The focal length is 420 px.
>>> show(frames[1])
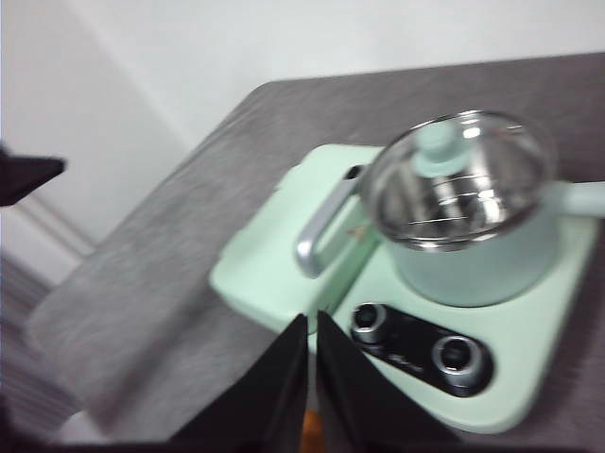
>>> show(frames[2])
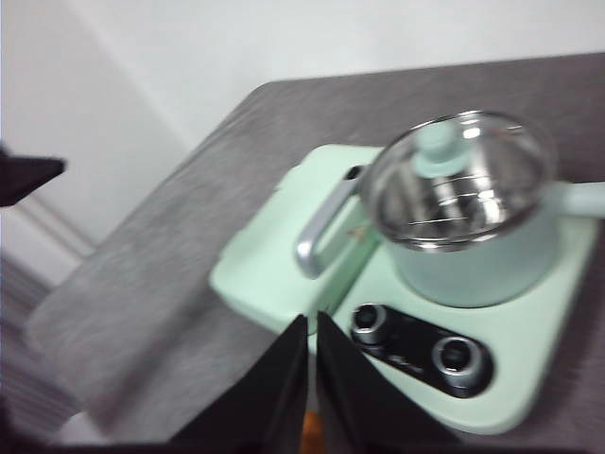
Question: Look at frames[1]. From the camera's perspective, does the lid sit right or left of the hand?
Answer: right

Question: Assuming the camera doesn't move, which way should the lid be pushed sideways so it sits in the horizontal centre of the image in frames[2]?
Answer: left

